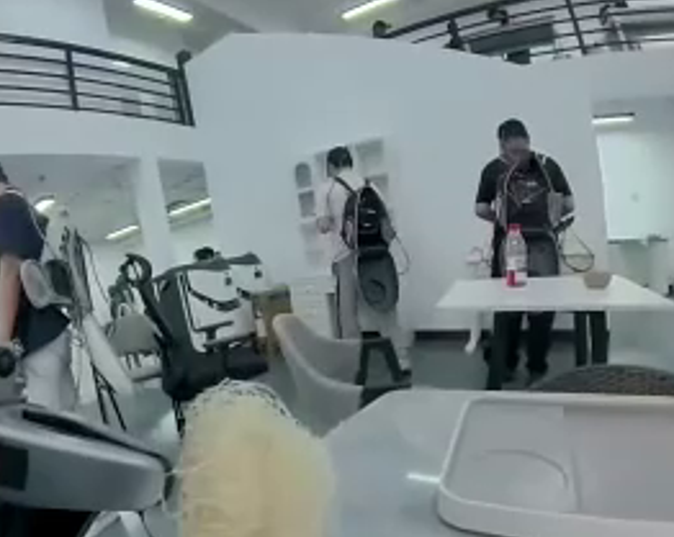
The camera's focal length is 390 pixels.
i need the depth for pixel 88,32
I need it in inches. Somewhere near 139.4 in.
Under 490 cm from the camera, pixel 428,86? Yes
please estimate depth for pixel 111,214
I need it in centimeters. Looks like 383.1 cm.
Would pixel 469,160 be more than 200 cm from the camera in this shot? Yes
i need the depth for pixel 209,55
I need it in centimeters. Pixel 209,55 sits about 431.6 cm away.
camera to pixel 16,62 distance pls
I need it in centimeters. Maybe 276.9 cm.
